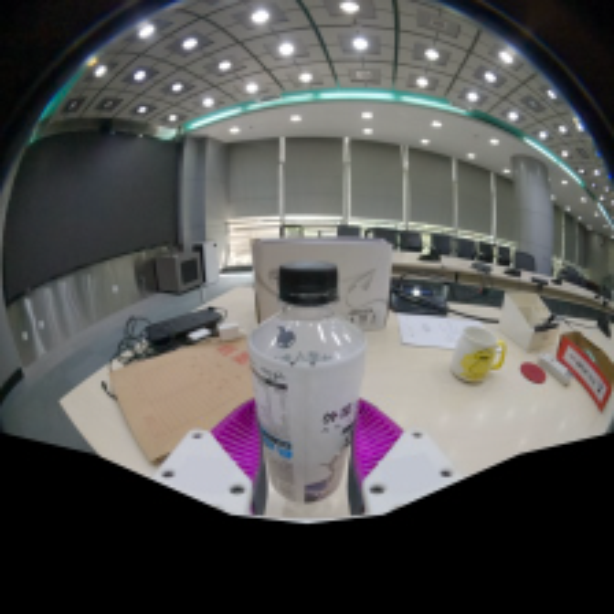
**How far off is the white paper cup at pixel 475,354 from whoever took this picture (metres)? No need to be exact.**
Around 0.34 m.

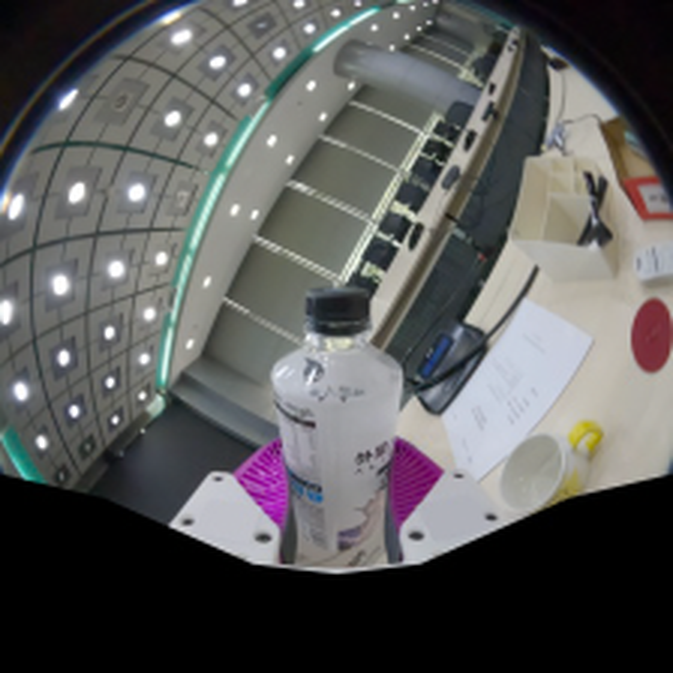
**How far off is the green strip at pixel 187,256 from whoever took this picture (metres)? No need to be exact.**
Around 2.99 m.

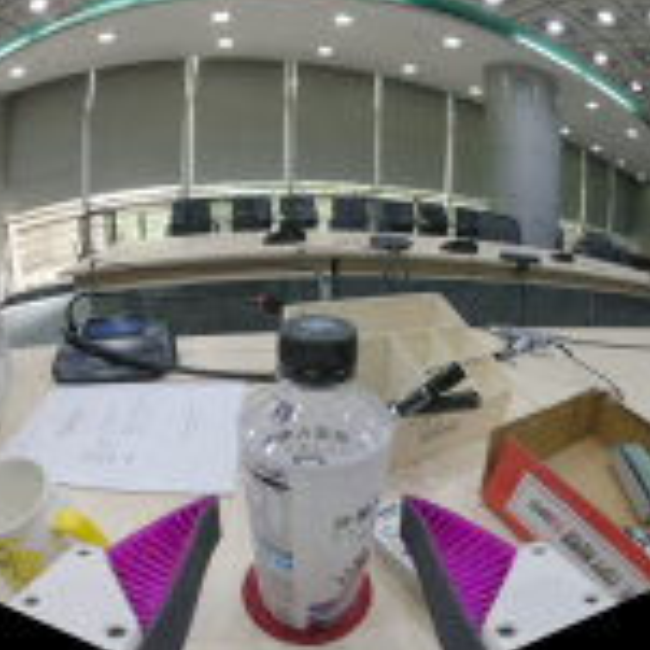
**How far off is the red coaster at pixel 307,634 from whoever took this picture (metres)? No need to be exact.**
Around 0.18 m.

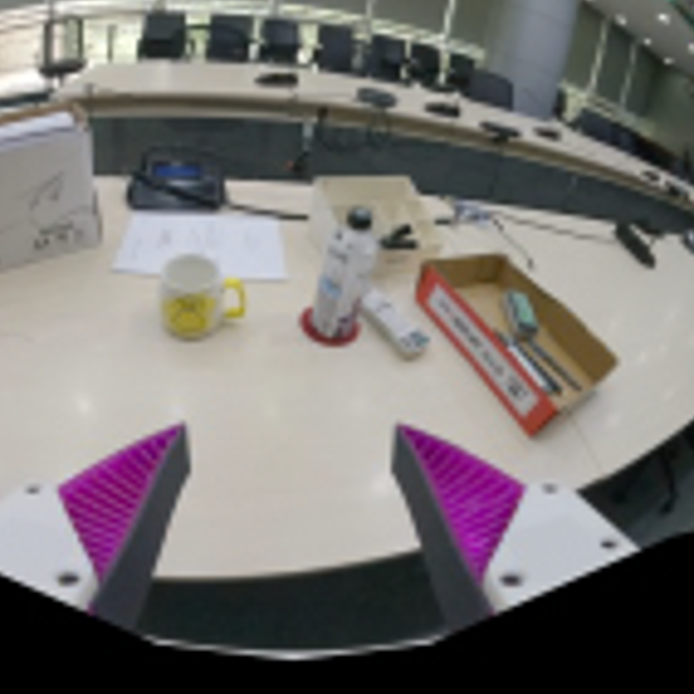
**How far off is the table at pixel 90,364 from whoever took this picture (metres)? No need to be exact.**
Around 0.48 m.

